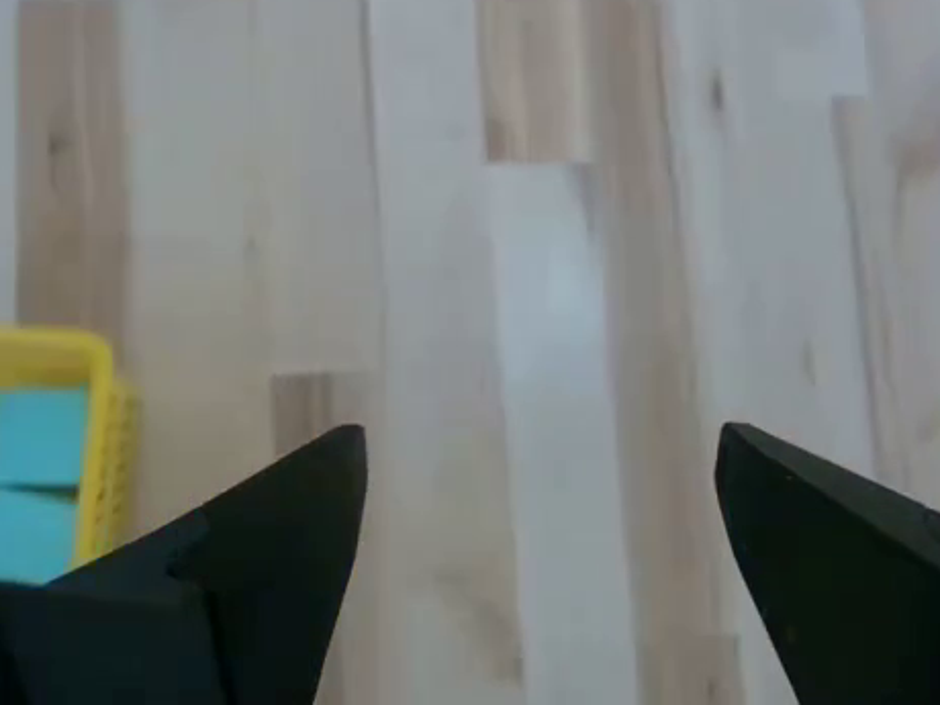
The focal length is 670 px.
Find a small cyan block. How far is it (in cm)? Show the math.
Pixel: (37, 417)
Endpoints: (37, 389), (37, 487)
Size in pixels = 487 - 389 = 98 px
Actual size ≈ 3.1 cm
Distance = focal length * actual size / size in pixels = 670 * 3.1 / 98 = 21.2 cm
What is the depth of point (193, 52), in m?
0.260
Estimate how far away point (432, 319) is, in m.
0.260
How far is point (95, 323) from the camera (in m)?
0.245
